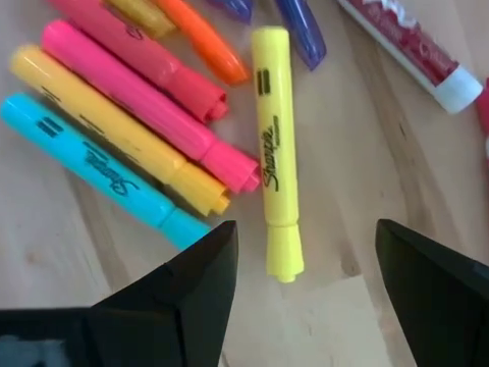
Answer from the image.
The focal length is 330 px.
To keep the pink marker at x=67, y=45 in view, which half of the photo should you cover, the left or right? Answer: right
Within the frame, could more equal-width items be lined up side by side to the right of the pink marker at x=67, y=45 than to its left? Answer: yes
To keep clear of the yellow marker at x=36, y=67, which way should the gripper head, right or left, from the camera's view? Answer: right
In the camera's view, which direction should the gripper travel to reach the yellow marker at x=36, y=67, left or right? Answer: left
